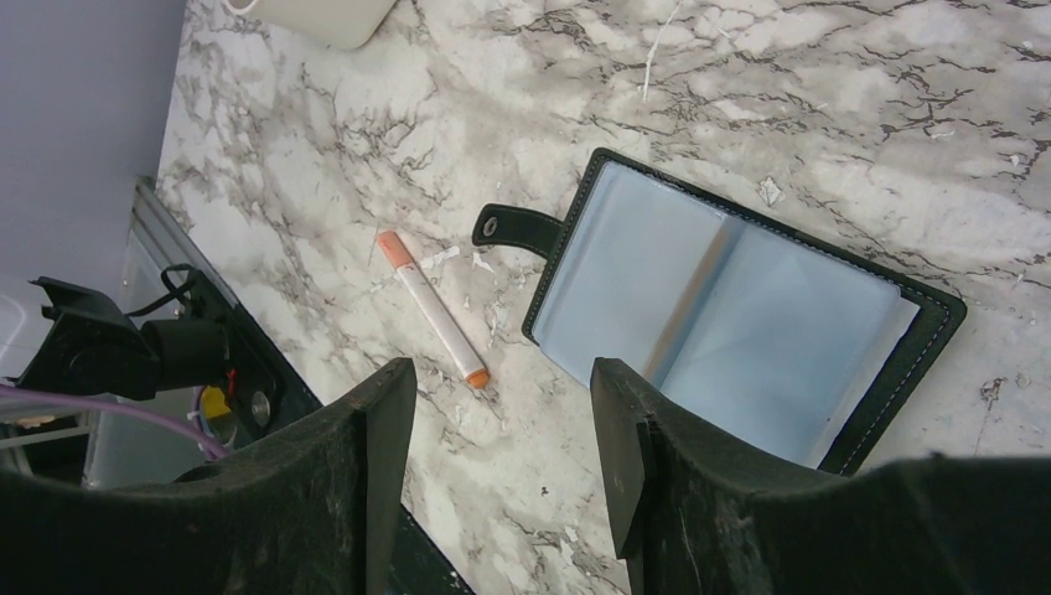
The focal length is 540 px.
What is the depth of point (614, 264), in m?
0.240
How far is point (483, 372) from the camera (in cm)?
30.4
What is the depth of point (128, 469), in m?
0.707
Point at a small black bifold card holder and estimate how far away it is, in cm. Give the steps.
Location: (778, 334)
Edges: (478, 217), (906, 398)
Apparent size = √((906 - 478)² + (398 - 217)²) = 465 px
True size ≈ 18.2 cm
Distance = focal length × true size / apparent size = 540 × 18.2 / 465 = 21.1 cm
